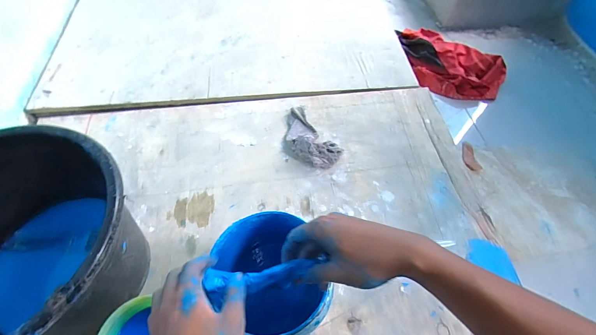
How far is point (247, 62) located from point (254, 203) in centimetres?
44.3

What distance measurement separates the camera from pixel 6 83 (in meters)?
0.721

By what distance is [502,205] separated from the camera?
78.4 centimetres

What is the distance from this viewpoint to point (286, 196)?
693 mm

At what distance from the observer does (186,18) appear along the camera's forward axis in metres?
0.984

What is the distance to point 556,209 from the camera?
2.542 feet

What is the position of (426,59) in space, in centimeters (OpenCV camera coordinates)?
(41.4, -34.8, 98.1)

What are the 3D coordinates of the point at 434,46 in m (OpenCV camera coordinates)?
(0.452, -0.400, 1.002)

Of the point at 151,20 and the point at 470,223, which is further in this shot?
the point at 151,20

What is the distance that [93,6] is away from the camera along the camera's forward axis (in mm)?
1006

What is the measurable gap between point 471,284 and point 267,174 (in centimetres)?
51.6

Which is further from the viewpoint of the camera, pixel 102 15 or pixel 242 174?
pixel 102 15

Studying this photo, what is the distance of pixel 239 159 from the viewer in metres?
0.738

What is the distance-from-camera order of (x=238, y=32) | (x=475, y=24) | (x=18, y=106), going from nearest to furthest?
(x=18, y=106), (x=238, y=32), (x=475, y=24)

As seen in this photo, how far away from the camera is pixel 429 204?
2.253ft

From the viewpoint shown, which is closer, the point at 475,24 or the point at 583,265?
the point at 583,265

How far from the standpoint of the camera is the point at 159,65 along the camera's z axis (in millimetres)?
868

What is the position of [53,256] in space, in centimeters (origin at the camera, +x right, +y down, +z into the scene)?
(-44.2, 16.1, 54.8)

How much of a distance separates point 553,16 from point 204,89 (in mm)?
1257

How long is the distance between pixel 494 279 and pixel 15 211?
71.7 centimetres

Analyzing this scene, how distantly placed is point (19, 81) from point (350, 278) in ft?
3.048

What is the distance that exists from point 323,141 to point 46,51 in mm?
815

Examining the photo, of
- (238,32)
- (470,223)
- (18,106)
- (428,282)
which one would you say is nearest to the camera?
(428,282)
